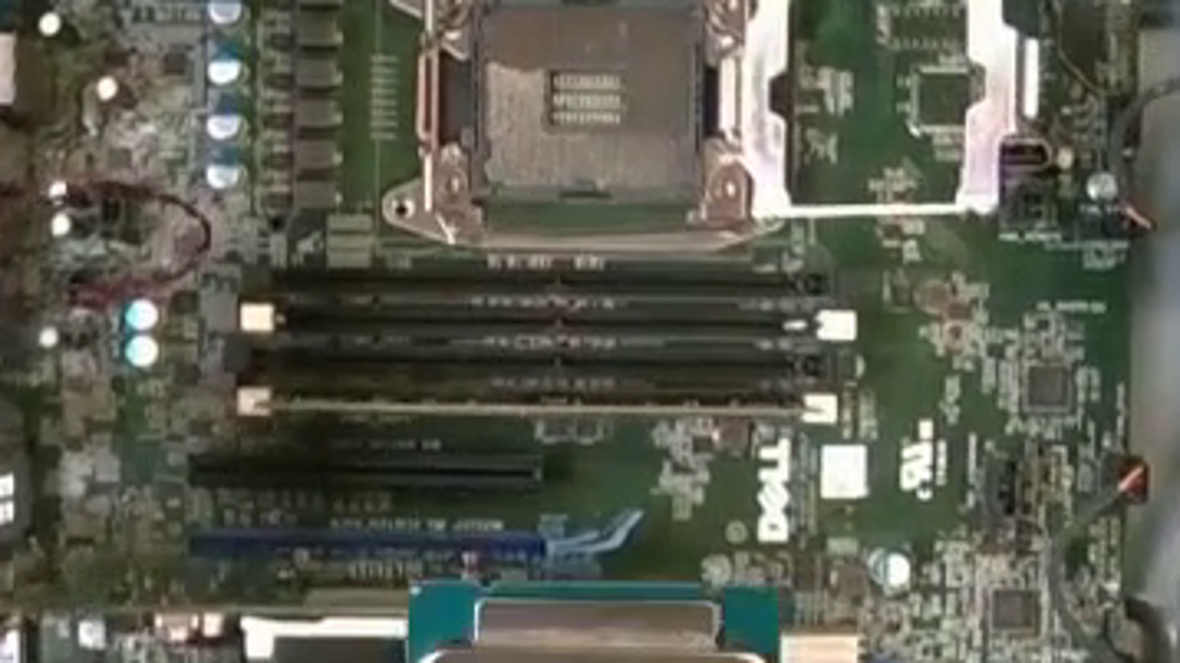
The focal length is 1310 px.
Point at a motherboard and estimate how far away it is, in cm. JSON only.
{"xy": [578, 173], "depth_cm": 33.5}
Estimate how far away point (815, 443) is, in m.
0.34
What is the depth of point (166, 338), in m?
0.34
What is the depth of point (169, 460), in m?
0.34
